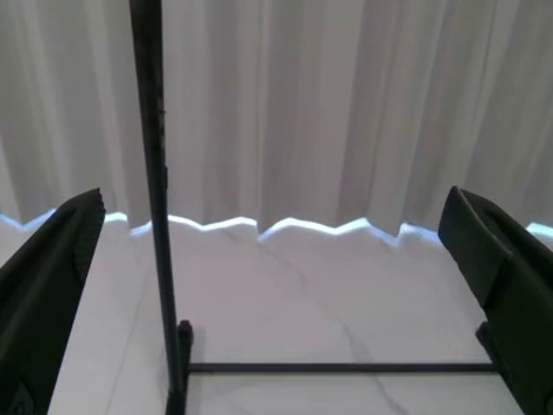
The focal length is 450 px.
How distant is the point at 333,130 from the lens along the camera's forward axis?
1.337 m

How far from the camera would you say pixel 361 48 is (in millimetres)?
1228

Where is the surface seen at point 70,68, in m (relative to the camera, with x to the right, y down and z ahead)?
(-0.584, -0.394, 1.212)

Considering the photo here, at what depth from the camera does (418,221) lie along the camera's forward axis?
1512 millimetres

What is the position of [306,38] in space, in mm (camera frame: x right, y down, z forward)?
(79, -456, 1215)

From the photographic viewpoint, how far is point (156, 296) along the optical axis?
44.29 inches

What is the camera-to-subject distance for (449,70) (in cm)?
127.2

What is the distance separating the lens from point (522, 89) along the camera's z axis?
4.329 feet

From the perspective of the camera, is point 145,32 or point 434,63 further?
point 434,63

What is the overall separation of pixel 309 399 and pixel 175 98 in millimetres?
882

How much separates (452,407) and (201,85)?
1001 millimetres

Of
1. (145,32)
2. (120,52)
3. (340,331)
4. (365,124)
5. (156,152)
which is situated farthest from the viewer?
(365,124)

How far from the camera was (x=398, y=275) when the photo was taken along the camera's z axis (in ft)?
4.224

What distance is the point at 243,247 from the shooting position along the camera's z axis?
134.5 cm

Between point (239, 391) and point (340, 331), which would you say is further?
point (340, 331)

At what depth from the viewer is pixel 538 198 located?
153.0 cm

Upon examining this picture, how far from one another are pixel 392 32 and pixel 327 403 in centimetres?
94.6

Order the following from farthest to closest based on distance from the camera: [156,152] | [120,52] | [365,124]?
[365,124] → [120,52] → [156,152]

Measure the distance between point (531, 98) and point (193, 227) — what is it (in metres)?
1.072

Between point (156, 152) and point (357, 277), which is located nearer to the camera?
point (156, 152)

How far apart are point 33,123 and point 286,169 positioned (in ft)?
2.604

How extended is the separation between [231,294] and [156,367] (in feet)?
0.962

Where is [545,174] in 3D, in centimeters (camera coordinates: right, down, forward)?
(85.0, -10.6, 147.8)
